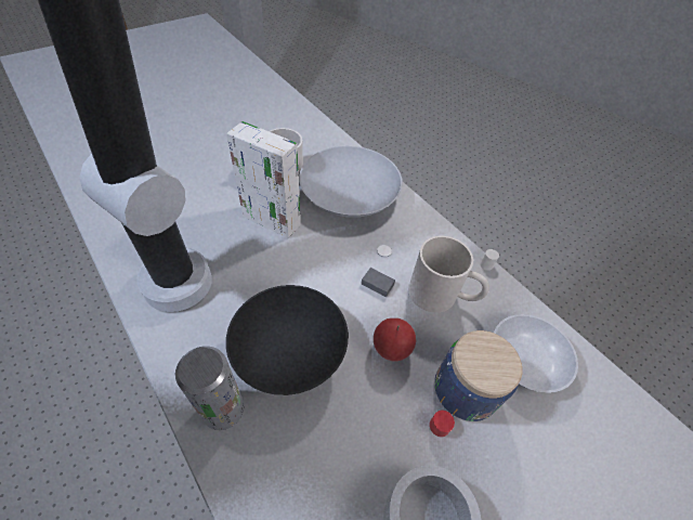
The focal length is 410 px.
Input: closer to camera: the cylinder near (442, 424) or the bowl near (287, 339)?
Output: the cylinder
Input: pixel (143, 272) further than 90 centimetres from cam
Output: nope
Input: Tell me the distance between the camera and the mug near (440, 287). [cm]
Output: 58.9 centimetres
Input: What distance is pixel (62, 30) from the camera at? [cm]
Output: 33.8 centimetres
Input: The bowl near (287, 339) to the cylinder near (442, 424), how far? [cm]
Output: 23.8 centimetres
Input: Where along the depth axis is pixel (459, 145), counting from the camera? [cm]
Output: 205.1 centimetres
